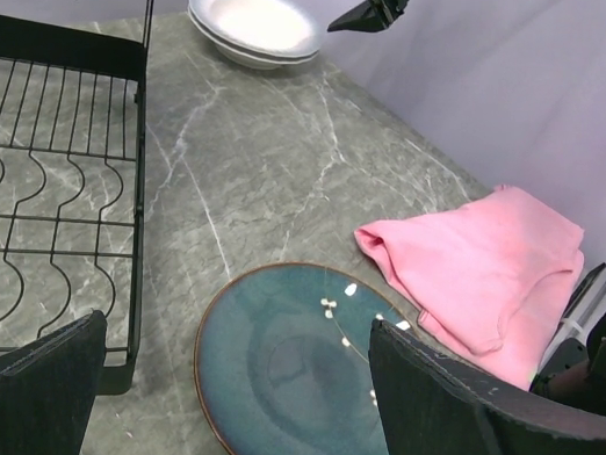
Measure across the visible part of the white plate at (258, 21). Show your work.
Actual size ≈ 21.0 cm
Edge pixels: (191, 8), (323, 34)
Apparent size = sqrt((323 - 191)^2 + (34 - 8)^2) = 135 px
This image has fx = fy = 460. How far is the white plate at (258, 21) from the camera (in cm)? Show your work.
Distance from the camera = focal length * actual size / apparent size = 460 * 21.0 / 135 = 71.6 cm
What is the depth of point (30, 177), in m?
0.447
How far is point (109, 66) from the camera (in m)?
0.535
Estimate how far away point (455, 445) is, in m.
0.085
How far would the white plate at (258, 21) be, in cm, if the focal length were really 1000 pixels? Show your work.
Distance from the camera = focal length * actual size / apparent size = 1000 * 21.0 / 135 = 155.6 cm
